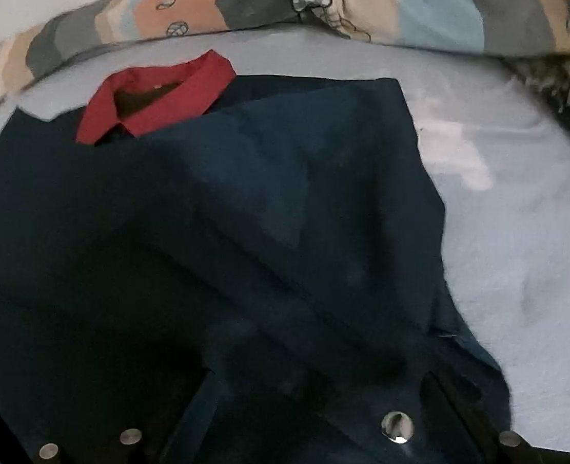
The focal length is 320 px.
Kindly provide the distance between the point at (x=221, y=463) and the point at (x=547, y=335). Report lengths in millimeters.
A string stretched from the point at (x=221, y=463) to the point at (x=547, y=335) would measure 207 millimetres.

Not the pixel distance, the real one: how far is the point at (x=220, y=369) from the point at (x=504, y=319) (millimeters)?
The segment joining the point at (x=220, y=369) and the point at (x=504, y=319) has a length of 166 millimetres.

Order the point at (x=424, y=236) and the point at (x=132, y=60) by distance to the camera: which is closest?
Measured from the camera, the closer of the point at (x=424, y=236) and the point at (x=132, y=60) is the point at (x=424, y=236).

